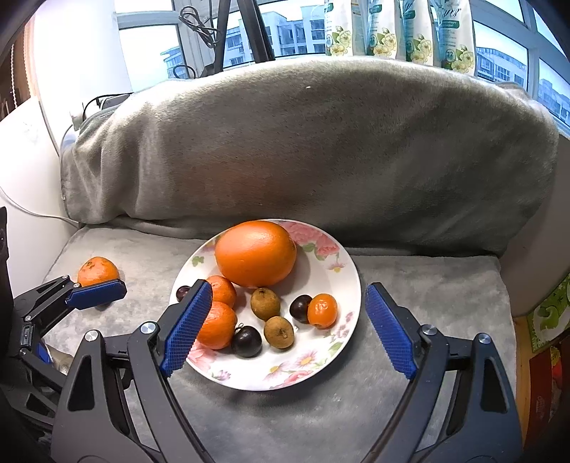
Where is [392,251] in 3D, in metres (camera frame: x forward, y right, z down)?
(0.228, 0.120, 0.030)

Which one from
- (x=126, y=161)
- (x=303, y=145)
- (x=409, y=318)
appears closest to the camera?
(x=409, y=318)

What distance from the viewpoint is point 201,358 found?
0.147 meters

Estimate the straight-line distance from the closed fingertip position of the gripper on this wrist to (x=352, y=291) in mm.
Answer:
72

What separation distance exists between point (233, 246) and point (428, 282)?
0.648ft

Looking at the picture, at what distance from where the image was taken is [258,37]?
0.605 feet

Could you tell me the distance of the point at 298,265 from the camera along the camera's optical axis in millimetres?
225

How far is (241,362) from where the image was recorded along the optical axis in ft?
0.499

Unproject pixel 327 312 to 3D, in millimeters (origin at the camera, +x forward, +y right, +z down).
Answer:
(158, 31, 67)

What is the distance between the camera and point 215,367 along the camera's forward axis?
0.464ft

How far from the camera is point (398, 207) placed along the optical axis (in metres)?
0.188

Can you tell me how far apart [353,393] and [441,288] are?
13.5 cm

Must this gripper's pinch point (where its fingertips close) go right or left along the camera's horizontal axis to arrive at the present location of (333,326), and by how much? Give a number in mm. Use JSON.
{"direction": "right", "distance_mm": 36}

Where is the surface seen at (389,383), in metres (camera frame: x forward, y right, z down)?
(0.131, 0.084, 0.129)

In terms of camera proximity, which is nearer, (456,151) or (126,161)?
(456,151)

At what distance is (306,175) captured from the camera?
0.194 meters

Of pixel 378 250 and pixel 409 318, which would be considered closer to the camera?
pixel 409 318

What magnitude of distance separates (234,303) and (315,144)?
16.2cm

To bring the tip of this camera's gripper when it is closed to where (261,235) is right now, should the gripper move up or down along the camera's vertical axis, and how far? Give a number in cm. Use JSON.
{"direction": "up", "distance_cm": 2.8}

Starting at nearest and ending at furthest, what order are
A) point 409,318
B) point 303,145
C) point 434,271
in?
point 409,318 < point 303,145 < point 434,271

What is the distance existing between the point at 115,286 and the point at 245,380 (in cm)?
13.0

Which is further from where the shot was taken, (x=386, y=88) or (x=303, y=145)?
(x=303, y=145)

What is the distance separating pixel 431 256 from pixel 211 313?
9.38 inches

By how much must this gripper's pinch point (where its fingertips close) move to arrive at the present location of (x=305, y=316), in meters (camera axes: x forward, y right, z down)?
(0.044, 0.015, 0.040)

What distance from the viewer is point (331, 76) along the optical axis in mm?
131

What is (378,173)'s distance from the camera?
17.4 centimetres

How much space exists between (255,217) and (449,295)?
233 mm
